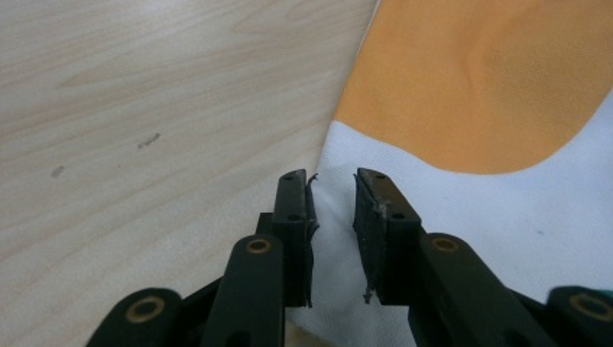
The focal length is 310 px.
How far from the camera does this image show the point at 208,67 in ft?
0.506

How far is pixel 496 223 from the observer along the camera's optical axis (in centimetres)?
12.1

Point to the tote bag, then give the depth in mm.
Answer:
(463, 217), 120 mm

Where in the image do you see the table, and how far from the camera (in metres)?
(145, 109), 0.144 metres

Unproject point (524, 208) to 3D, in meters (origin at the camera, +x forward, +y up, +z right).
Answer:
(0.126, -0.014, 0.088)

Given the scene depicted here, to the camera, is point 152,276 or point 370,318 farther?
point 152,276

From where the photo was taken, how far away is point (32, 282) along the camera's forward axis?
117 mm

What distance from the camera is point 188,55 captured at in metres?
0.155

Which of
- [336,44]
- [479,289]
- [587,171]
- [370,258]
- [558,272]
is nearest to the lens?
[479,289]

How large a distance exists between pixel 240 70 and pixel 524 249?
0.143 meters

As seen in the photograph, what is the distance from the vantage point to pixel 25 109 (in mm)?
138

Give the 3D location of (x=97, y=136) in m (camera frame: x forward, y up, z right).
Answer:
(0.138, 0.016, -0.093)

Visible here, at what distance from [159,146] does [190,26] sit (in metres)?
0.067

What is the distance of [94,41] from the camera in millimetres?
153

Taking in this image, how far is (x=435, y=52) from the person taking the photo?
16.7 cm

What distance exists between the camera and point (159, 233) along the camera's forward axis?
128 millimetres

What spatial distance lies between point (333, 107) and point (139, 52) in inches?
3.89

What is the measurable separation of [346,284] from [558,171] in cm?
11.4
